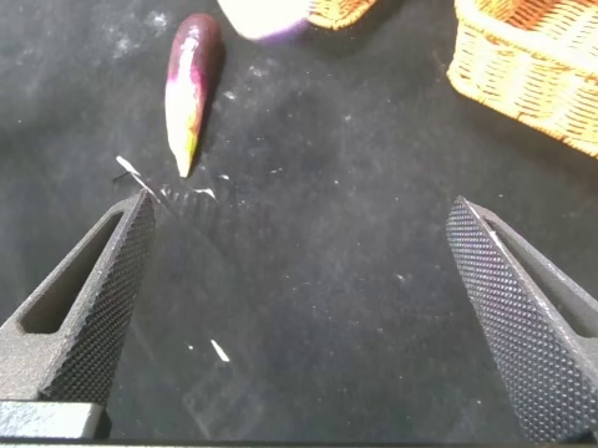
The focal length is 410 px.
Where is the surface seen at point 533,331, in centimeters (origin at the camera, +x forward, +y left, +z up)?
(9.5, -5.3, -2.5)

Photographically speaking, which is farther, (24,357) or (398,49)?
(398,49)

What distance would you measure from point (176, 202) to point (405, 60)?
23.1 cm

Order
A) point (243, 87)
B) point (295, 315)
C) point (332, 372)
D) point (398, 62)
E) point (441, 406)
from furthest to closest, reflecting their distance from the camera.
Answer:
1. point (243, 87)
2. point (398, 62)
3. point (295, 315)
4. point (332, 372)
5. point (441, 406)

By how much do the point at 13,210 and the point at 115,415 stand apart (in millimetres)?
250

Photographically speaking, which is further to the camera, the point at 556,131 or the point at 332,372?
the point at 556,131

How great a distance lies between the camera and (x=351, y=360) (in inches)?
10.33

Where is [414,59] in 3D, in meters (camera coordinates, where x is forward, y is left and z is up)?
(0.348, -0.096, 0.139)

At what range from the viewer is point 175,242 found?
33.3 centimetres

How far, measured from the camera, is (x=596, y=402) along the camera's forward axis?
76 mm

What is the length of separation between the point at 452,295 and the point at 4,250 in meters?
0.405

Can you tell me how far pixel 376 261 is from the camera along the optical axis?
0.935 feet

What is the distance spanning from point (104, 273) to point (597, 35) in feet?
1.212

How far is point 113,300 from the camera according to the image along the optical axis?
0.101 meters

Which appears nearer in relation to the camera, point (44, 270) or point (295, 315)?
point (295, 315)

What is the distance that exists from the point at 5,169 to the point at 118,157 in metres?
0.152

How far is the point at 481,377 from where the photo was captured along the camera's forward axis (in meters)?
0.241

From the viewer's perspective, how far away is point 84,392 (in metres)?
0.084

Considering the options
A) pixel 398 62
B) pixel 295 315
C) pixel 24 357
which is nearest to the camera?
pixel 24 357

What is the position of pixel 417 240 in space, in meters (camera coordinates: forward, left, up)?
(0.284, -0.081, -0.012)

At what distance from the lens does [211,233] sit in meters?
0.328

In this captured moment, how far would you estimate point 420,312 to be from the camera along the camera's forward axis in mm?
264

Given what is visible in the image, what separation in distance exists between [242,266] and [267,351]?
0.067m
